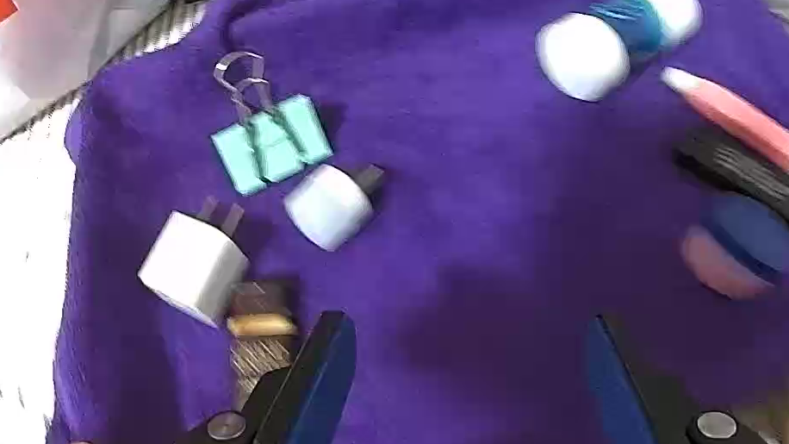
1. Would a line sliding down from the top of the photo reach the white plug adapter before the pink-and-white tube?
a: yes
b: no
b
2. If a line-scan sensor read this frame column by column starting from the left edge, which would it capture first, the white charger cube located at 195,267 or the blue-and-white cylinder located at 618,39?
a: the blue-and-white cylinder
b: the white charger cube
b
3. If the blue-and-white cylinder located at 618,39 and the white charger cube located at 195,267 traded places, would the blue-and-white cylinder located at 618,39 end up to the right or left of the white charger cube located at 195,267?
a: left
b: right
a
4. If the teal binder clip and the pink-and-white tube were packed in a box in reverse order from how the photo shows them, which side would the teal binder clip be on, right or left?
a: right
b: left
a
5. To stack the teal binder clip on top of the pink-and-white tube, which way across the picture must the teal binder clip be moved, right or left?
a: right
b: left
a
